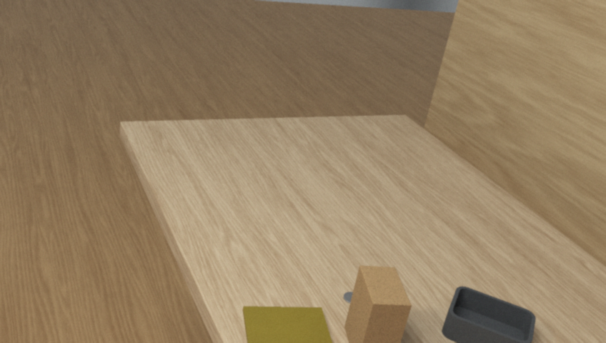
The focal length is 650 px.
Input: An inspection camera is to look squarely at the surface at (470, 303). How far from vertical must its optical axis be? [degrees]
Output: 90°
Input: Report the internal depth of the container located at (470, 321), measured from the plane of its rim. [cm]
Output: 3 cm
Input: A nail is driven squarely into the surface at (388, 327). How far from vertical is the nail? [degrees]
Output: 90°
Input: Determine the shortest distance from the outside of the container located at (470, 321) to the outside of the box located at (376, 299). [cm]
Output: 8 cm
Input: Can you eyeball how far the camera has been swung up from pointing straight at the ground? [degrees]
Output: 63°
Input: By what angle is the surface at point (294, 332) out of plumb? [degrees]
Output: 90°
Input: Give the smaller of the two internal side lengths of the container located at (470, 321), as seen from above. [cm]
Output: 6 cm
